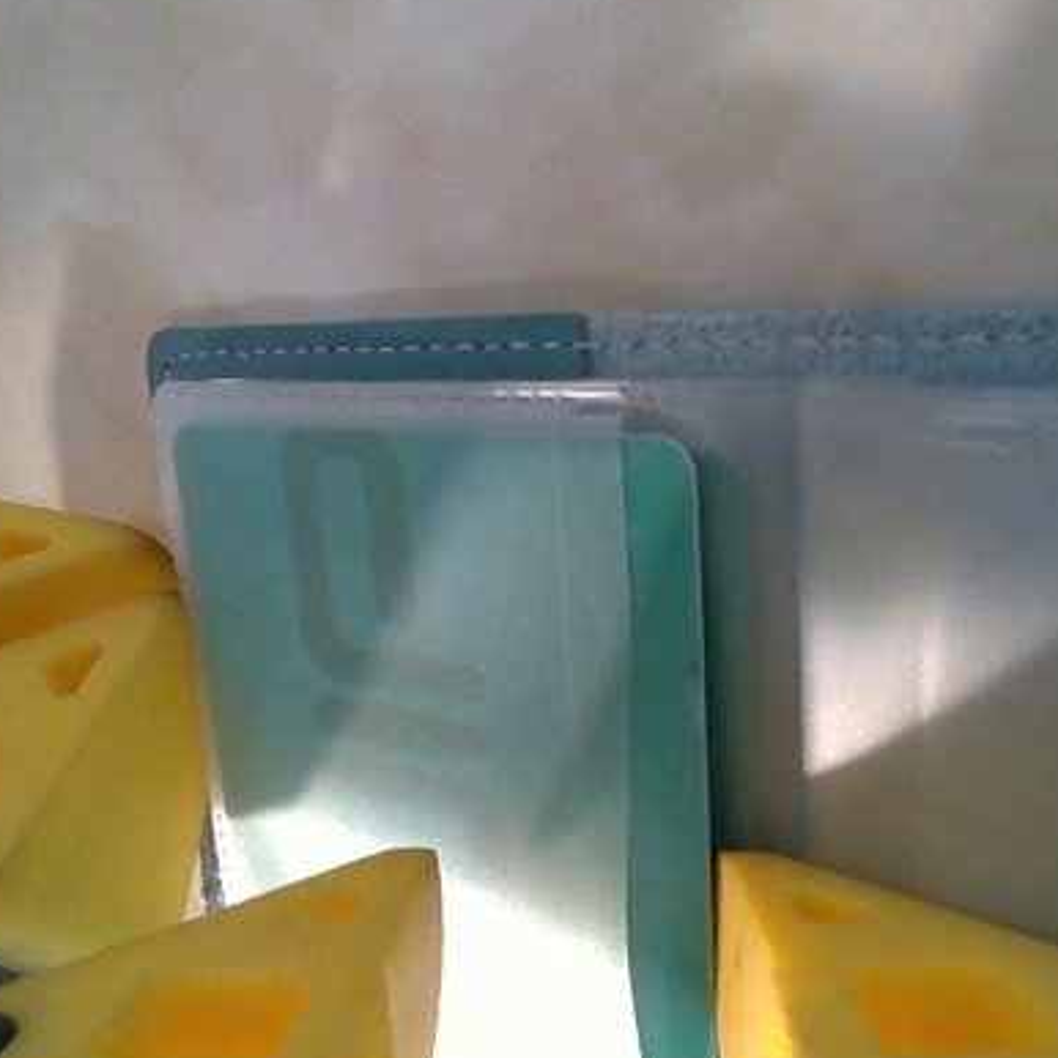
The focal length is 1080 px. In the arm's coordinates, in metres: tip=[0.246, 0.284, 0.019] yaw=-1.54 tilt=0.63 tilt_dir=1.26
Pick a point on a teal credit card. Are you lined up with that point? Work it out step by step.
Teal credit card: at (385, 623)
Going straight down, the gripper lands at: (590, 895)
Error right in the image ≈ -0.021 m
Error up in the image ≈ 0.022 m
Image right, in the arm's axes = (cos(yaw), sin(yaw)) = (cos(-1.54), sin(-1.54)) = (0.031, -1.000)
Image up, in the arm's axes = (-sin(yaw), cos(yaw)) = (1.000, 0.031)
Move = error right · image right + error up · image up = -0.021 · (0.031, -1.000) + 0.022 · (1.000, 0.031) = (0.021, 0.022) m
Goal = tip + move = (0.246, 0.284) + (0.021, 0.022) = (0.267, 0.306) m
Length of the move = √(0.021² + 0.022²) = 0.030 m
Lined up (within 0.02 m)? 0.030 ≥ 0.02, so no
